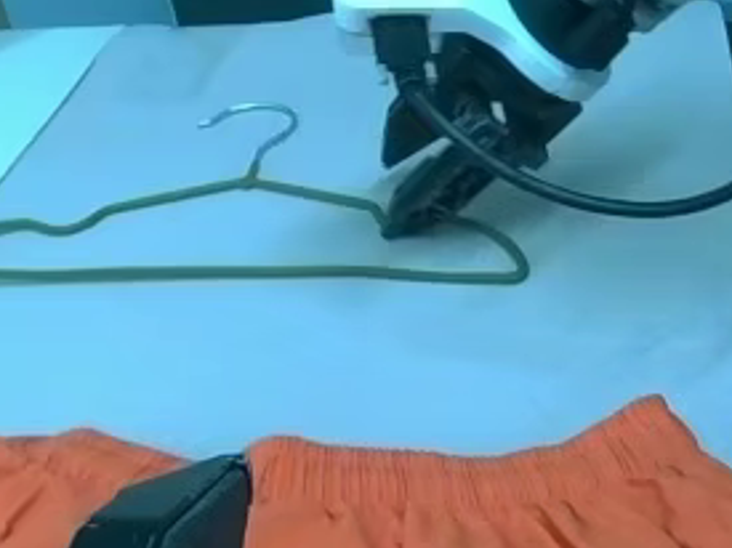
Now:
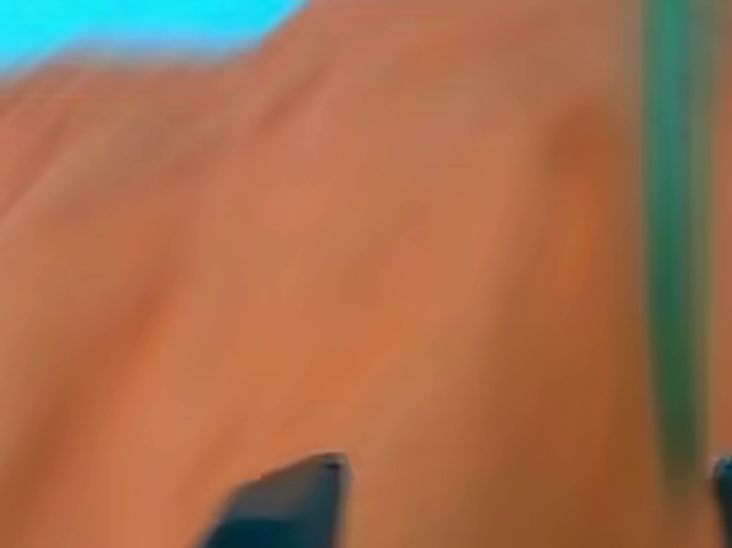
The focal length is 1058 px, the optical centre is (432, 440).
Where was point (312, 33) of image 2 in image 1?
[254, 468]
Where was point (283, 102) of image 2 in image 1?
hidden
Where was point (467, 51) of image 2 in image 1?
[354, 513]
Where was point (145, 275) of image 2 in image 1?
out of view
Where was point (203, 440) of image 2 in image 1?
out of view
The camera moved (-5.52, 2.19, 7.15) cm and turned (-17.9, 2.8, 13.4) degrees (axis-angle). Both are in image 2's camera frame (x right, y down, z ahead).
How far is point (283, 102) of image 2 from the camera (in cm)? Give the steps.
Match in image 1: hidden, so can't triangulate
Depth ≈ 25.9 cm
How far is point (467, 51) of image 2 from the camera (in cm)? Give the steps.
Match in image 1: (354, 513)
Lens distortion: small
Corrected for the turn = (354, 513) rotated by (17.9, -2.8, -13.4) degrees = (279, 203)
Shift in x = 279 - 467 = -188 px
Pixels from centre = 279 - 432 = -153 px
Depth = (focal length · move right - pixels from centre · move ahead) / shift = (1058 · (-5.52) - (-153) · 7.15) / (-188) = (-5840.16 - (-1093.95)) / (-188) = -4746.21 / (-188) = 25.2 cm
